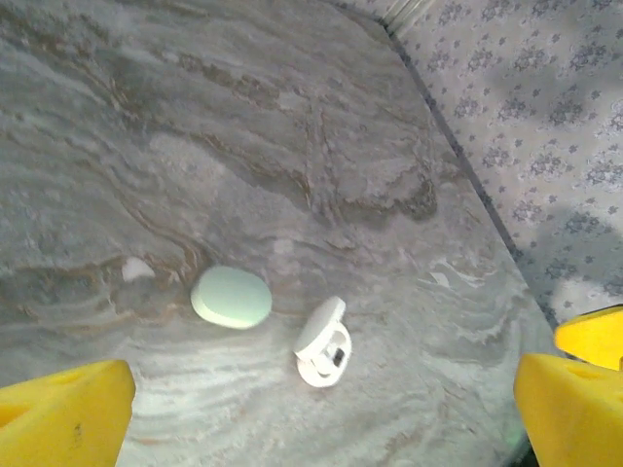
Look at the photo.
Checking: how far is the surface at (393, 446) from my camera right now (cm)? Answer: 33.5cm
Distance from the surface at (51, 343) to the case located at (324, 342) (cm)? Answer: 17.4cm
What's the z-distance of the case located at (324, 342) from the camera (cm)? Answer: 27.9cm
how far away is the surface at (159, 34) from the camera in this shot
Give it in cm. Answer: 38.9cm
